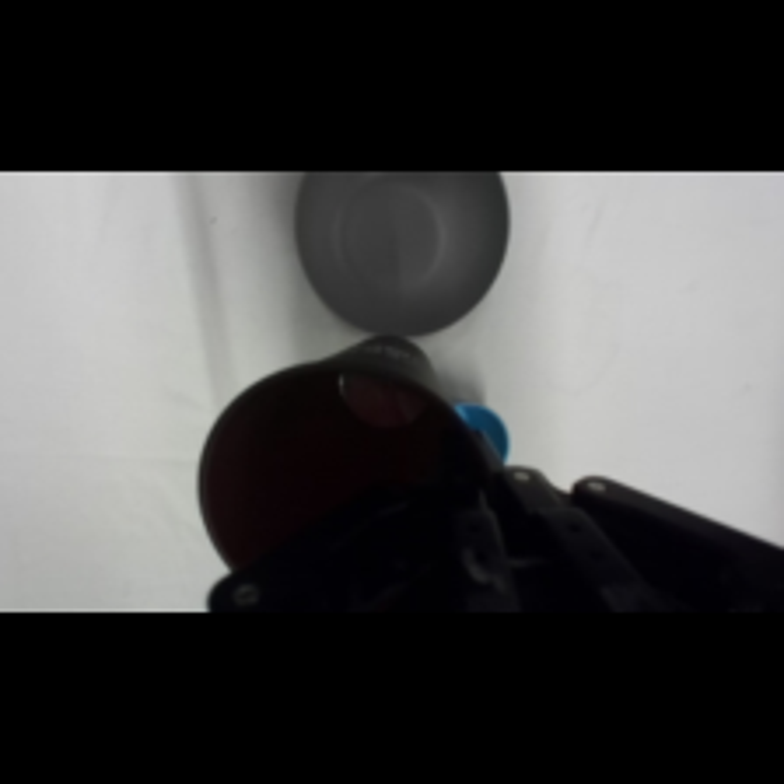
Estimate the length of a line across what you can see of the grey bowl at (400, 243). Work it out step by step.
Actual size: about 17.4 cm
Opposite edges: (299, 253), (502, 253)
Size in the image = 502 - 299 = 203 px
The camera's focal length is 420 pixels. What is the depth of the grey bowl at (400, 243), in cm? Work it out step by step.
Depth = focal length * actual size / size in the image = 420 * 17.4 / 203 = 36.0 cm
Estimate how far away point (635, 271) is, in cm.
43.4
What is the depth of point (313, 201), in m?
0.371
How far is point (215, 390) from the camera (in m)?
0.410
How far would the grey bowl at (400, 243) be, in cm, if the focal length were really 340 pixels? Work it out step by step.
Depth = focal length * actual size / size in the image = 340 * 17.4 / 203 = 29.1 cm
